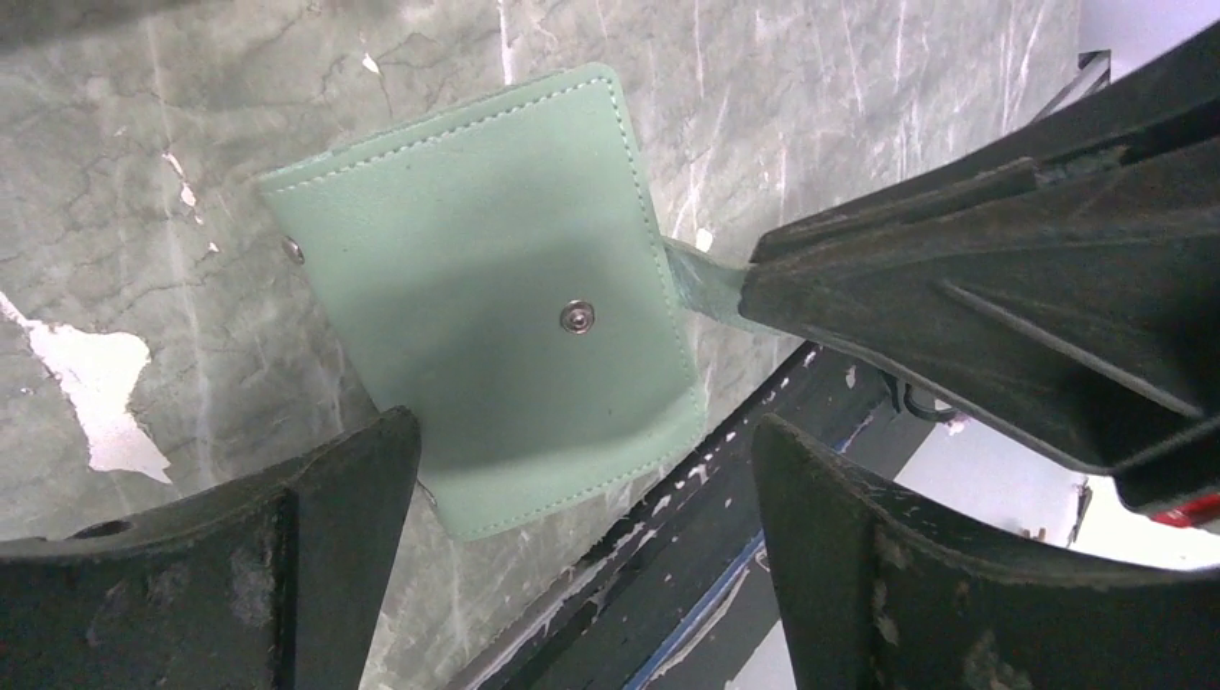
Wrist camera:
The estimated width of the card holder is 0.077 m.
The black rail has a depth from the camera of 0.278 m.
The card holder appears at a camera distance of 0.141 m.
